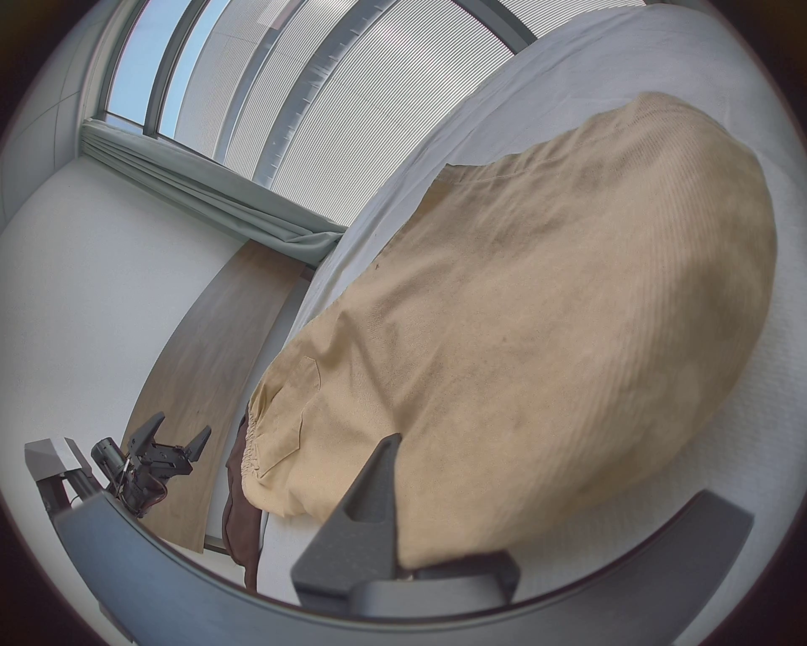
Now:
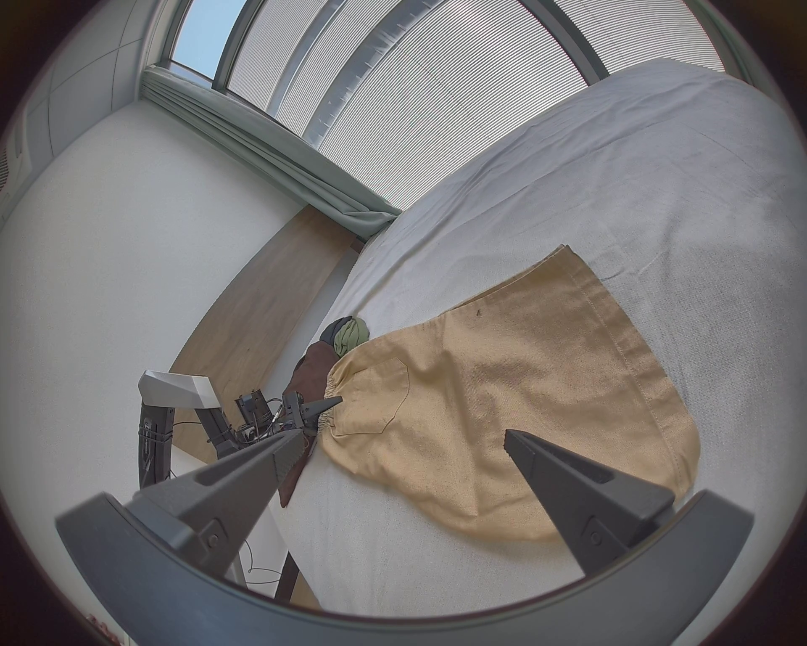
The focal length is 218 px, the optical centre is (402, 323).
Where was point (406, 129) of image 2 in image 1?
[337, 138]
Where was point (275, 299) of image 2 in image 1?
[221, 348]
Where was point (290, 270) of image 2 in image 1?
[235, 313]
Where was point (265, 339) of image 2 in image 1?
[214, 397]
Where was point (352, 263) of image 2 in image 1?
[303, 293]
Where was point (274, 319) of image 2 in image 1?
[222, 372]
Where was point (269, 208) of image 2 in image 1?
[208, 250]
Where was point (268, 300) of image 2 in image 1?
[213, 351]
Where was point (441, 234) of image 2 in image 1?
[379, 224]
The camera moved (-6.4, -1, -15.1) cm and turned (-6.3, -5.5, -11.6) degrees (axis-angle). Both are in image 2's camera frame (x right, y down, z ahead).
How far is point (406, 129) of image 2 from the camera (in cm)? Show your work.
Same point in image 1: (337, 138)
Lens distortion: too large to triangulate
Depth by eye ≈ 87.4 cm
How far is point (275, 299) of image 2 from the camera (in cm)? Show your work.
Same point in image 1: (221, 348)
Lens distortion: too large to triangulate
Depth by eye ≈ 97.6 cm
